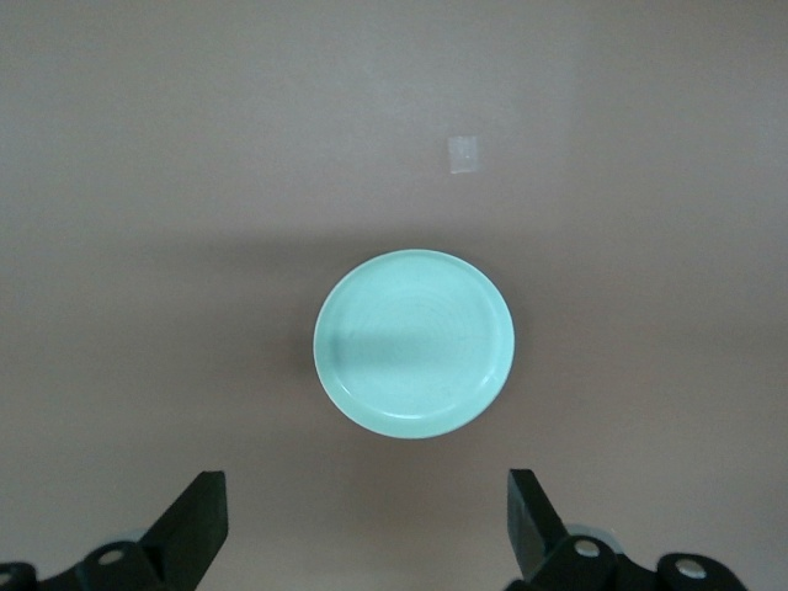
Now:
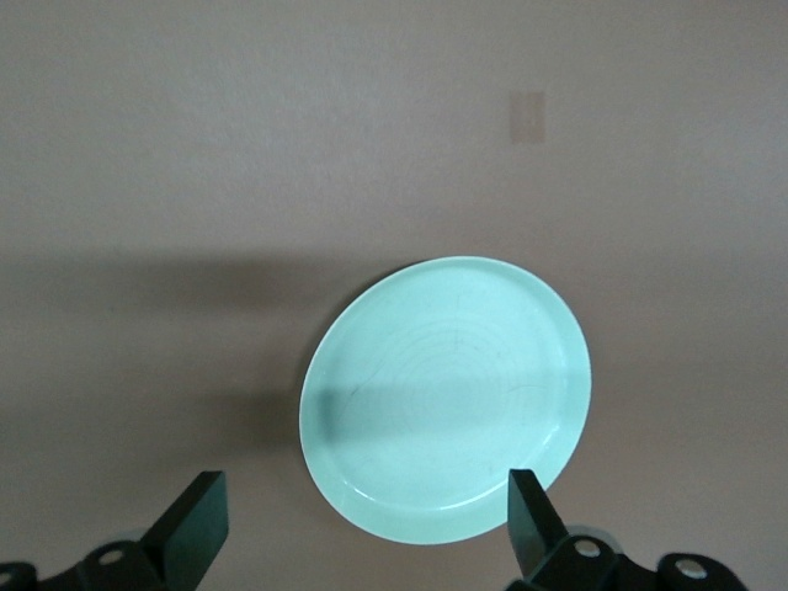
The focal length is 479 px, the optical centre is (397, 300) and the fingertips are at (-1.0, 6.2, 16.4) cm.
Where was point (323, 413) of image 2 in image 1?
[331, 347]
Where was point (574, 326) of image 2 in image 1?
[501, 299]
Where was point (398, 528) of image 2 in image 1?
[386, 427]
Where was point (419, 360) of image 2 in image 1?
[393, 316]
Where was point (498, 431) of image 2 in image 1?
[453, 366]
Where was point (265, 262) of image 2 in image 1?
[286, 249]
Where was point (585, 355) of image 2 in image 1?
[511, 317]
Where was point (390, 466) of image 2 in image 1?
[379, 385]
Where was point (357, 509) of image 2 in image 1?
[358, 412]
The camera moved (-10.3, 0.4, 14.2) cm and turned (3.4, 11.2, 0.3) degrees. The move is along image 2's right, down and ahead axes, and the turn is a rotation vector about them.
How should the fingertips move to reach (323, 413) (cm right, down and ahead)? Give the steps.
Same point in image 1: (331, 347)
Lens distortion: small
With the camera's turn undone = (331, 347) rotated by (-3.4, -11.2, -0.3) degrees = (231, 380)
Shift in x = 231 - 323 = -92 px
Pixels from centre = 231 - 397 = -166 px
Depth = (focal length * move right - pixels from centre * move ahead) / shift = (479 * (-10.3) - (-166) * 14.2) / (-92) = (-4933.7 - (-2357.2)) / (-92) = -2576.5 / (-92) = 28.0 cm
Right of the camera = (x - centre x) * depth / focal length = (323 - 397) * 28.0 / 479 = -4.3 cm
Down from the camera = (y - centre y) * depth / focal length = (413 - 300) * 28.0 / 479 = 6.6 cm
From the fingertips = (right, down, depth) - fingertips = (-4.3, 6.6, 28.0) - (-1.0, 6.2, 16.4) = (-3.3, 0.4, 11.6) cm
Would closing now pinch that exact spot? no
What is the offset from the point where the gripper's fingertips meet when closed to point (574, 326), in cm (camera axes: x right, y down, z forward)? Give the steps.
Same point in image 1: (501, 299)
Lens distortion: small
With the camera's turn undone = (501, 299) rotated by (-3.4, -11.2, -0.3) degrees = (406, 327)
Shift in x = 406 - 574 = -168 px
Pixels from centre = 406 - 397 = 9 px
Depth = (focal length * move right - pixels from centre * move ahead) / shift = (479 * (-10.3) - 9 * 14.2) / (-168) = (-4933.7 - 127.8) / (-168) = -5061.5 / (-168) = 30.1 cm
Right of the camera = (x - centre x) * depth / focal length = (574 - 397) * 30.1 / 479 = 11.1 cm
Down from the camera = (y - centre y) * depth / focal length = (326 - 300) * 30.1 / 479 = 1.6 cm
From the fingertips = (right, down, depth) - fingertips = (11.1, 1.6, 30.1) - (-1.0, 6.2, 16.4) = (12.1, -4.6, 13.7) cm
Would closing now pinch that exact spot? no
